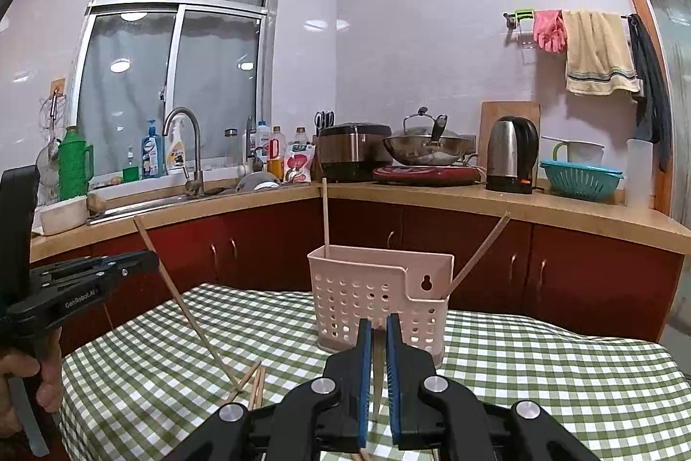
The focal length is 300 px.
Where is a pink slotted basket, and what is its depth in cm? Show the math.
Location: (355, 284)
Endpoints: (313, 299), (447, 310)
Size in the image = √((447 − 313)² + (310 − 299)²) = 134 px
True size ≈ 17.6 cm
Distance from the camera = focal length × true size ÷ size in the image = 300 × 17.6 ÷ 134 = 39.4 cm
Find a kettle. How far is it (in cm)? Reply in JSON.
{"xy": [514, 144], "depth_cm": 74.1}
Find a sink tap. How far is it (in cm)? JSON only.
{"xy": [193, 187], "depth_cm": 100.6}
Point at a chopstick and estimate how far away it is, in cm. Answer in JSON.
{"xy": [153, 248], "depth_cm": 20.5}
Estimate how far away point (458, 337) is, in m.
0.442
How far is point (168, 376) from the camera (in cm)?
31.5
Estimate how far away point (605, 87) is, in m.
0.671
